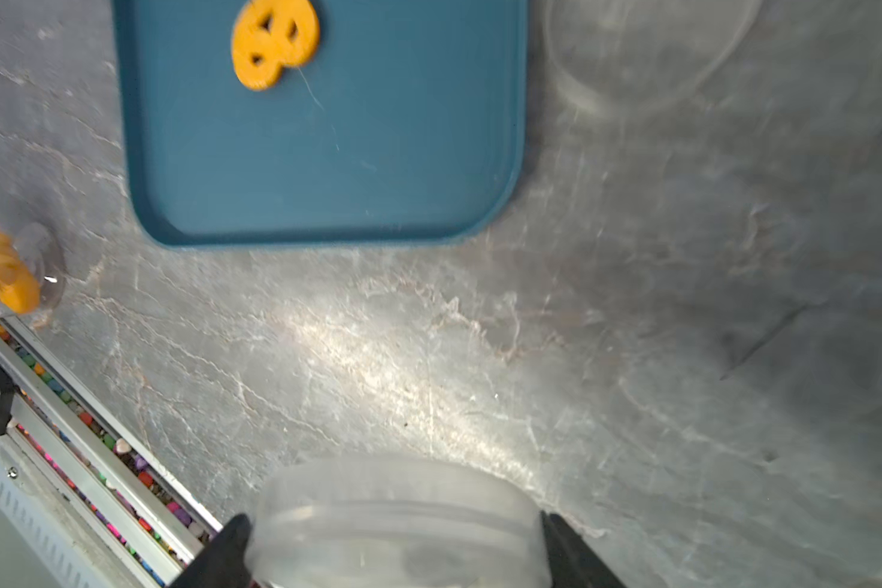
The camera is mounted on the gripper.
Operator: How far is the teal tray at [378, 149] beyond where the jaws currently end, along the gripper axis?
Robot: 13.6cm more.
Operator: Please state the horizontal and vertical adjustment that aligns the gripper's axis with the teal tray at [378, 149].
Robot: Move 0.8cm to the left and 6.8cm up.
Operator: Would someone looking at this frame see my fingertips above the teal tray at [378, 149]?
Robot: No.
